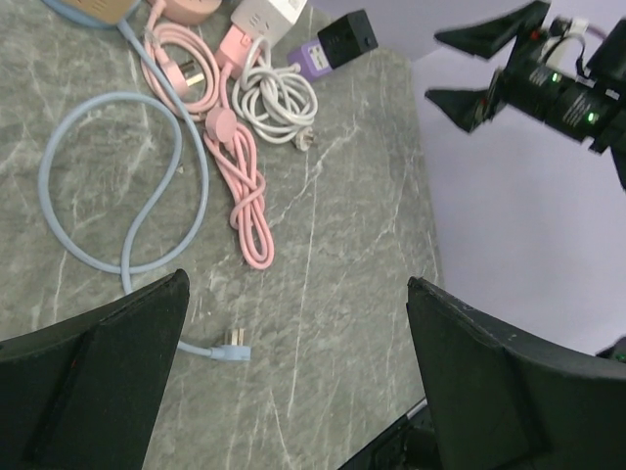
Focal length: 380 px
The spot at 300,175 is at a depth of 0.553 m.
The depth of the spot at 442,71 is 0.847 m.
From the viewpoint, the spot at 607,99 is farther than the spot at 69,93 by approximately 0.062 m.
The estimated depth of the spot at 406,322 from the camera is 0.709 m.
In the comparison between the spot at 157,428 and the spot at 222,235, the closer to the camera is the spot at 157,428.
